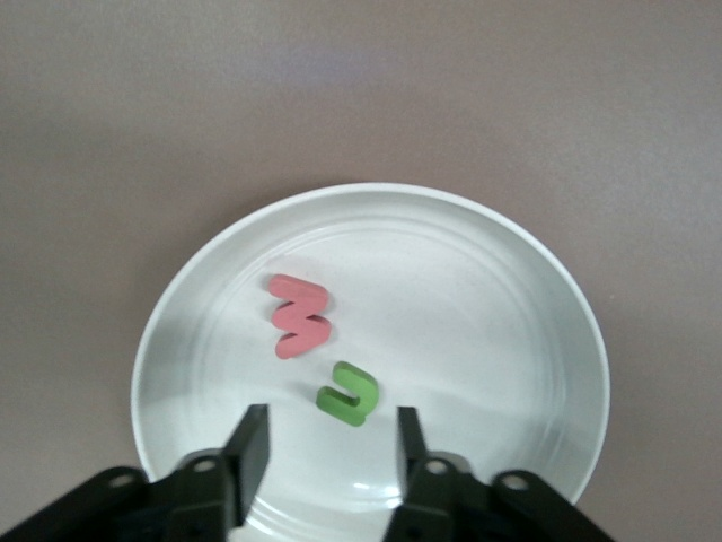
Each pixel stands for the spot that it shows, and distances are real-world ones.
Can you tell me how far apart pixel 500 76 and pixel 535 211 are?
5.7cm

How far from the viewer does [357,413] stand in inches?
7.84

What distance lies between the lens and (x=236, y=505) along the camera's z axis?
12.1 centimetres

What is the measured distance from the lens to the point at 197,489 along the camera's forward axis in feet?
0.35

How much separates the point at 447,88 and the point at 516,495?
144 mm

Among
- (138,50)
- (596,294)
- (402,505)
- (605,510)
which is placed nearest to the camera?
(402,505)

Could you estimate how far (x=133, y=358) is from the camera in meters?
0.20

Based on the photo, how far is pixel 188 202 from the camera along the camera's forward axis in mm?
182

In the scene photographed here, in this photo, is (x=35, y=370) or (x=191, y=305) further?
(x=35, y=370)

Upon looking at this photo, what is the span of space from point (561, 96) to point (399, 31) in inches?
2.75

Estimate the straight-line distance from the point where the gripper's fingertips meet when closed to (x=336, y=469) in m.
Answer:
0.06

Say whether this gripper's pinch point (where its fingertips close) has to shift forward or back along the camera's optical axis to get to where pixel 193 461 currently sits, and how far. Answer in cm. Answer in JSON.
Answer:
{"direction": "back", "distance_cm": 4.5}

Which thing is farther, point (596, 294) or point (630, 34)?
point (596, 294)

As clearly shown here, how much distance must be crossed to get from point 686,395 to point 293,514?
0.656 ft

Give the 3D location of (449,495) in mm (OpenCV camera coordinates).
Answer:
(21, 54, 105)

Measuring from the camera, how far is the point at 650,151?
18.1cm

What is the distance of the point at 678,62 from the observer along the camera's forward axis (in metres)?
0.17

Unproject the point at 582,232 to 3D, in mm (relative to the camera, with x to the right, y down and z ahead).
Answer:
(95, -18, 189)

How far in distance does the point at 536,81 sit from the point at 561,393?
0.432ft

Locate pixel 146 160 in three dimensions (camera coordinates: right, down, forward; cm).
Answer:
(-8.9, -4.6, 17.7)

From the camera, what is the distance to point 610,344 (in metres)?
0.20

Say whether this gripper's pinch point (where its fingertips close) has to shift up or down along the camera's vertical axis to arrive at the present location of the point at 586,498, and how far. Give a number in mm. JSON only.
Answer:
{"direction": "down", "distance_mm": 56}

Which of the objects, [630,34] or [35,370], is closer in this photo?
[630,34]

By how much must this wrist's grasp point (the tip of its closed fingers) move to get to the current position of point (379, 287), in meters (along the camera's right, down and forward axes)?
(0.018, -0.053, 0.024)

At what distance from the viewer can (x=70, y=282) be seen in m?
0.19

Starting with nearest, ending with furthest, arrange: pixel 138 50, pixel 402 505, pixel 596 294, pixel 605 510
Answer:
pixel 402 505, pixel 138 50, pixel 596 294, pixel 605 510

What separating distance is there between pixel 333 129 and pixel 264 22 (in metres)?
0.05
